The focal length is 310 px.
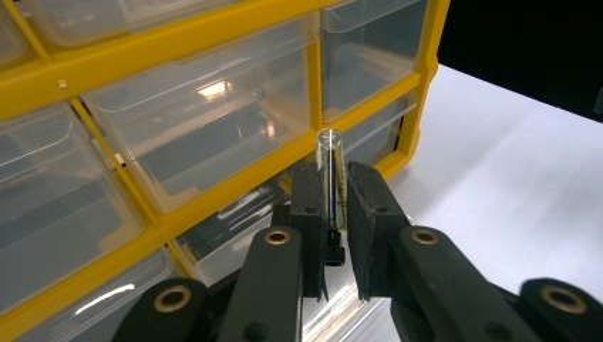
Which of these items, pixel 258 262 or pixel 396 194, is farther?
pixel 396 194

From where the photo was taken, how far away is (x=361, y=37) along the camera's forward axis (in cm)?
20.5

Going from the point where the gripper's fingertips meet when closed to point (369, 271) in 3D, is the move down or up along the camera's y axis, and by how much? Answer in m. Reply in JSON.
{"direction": "down", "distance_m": 0.018}

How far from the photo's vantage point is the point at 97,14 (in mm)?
109

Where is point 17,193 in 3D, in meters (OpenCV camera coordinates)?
(-0.112, 0.009, 0.121)

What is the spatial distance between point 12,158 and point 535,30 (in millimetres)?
980

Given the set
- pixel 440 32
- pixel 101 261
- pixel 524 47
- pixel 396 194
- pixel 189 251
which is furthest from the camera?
pixel 524 47

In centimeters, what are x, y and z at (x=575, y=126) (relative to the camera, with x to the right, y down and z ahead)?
(35.1, -5.8, 39.4)

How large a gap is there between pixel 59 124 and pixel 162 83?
40 mm

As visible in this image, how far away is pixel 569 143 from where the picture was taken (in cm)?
37.4

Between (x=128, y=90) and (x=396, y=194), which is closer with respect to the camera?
(x=128, y=90)

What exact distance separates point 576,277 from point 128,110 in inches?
13.90

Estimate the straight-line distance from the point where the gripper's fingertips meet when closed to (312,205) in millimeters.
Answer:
32

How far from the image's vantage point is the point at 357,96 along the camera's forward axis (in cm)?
23.5

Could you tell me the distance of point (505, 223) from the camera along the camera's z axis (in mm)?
301

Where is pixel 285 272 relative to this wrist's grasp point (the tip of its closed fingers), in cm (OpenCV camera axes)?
(-1.3, 1.3, -5.2)

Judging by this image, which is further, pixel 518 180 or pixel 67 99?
pixel 518 180

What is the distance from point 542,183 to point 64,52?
16.34 inches

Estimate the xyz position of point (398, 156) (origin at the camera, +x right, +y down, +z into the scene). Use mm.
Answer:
(106, -17, 337)

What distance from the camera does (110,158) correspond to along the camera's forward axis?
5.27 inches

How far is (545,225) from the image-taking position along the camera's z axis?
0.974 ft

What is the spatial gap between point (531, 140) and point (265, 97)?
1.197 feet

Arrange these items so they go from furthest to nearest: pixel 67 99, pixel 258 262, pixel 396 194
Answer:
pixel 396 194
pixel 67 99
pixel 258 262

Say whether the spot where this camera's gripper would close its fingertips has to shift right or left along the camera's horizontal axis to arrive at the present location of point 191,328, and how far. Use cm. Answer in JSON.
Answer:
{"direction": "left", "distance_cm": 2.8}

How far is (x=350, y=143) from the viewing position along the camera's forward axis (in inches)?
9.69

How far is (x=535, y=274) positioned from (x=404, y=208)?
121 mm

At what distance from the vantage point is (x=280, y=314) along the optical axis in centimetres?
5.2
